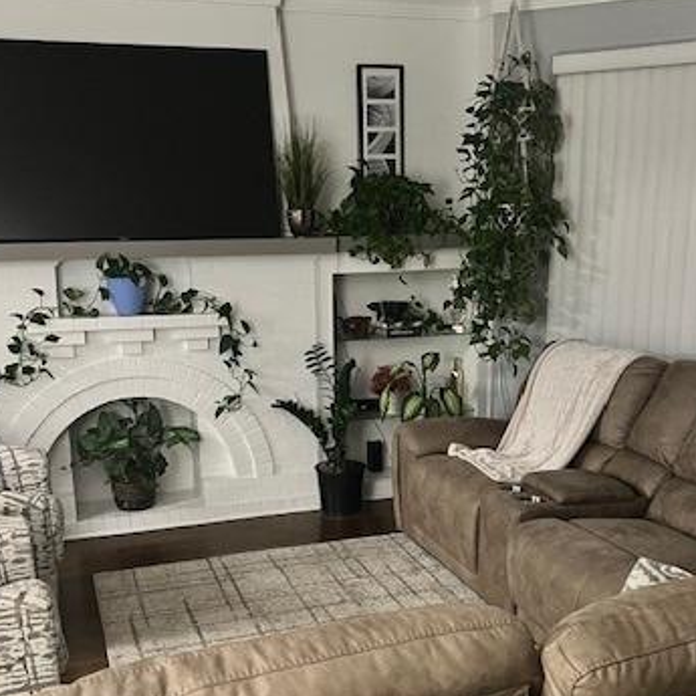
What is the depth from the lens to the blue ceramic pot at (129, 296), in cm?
433.6
